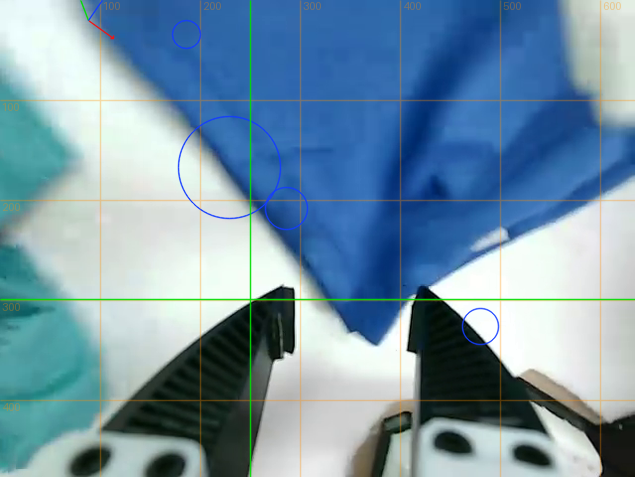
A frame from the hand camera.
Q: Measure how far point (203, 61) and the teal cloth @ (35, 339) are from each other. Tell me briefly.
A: roughly 11.7 cm
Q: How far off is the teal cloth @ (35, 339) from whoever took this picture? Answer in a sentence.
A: The camera is 16.5 cm from the teal cloth @ (35, 339).
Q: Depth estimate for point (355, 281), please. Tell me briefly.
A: 18.2 cm from the camera.
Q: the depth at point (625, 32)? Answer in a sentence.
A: The camera is 14.4 cm from point (625, 32).
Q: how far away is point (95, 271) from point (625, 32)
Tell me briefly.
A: Estimated: 20.7 cm.
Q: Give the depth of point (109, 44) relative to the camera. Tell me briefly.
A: 14.0 cm, roughly.
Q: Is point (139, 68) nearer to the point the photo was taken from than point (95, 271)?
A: Yep
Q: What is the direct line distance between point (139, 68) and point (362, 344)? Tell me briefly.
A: Around 13.9 cm, point to point.
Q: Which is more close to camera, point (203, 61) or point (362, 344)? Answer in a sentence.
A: That would be point (203, 61).
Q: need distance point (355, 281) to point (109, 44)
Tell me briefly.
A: About 12.0 cm, straight-line.
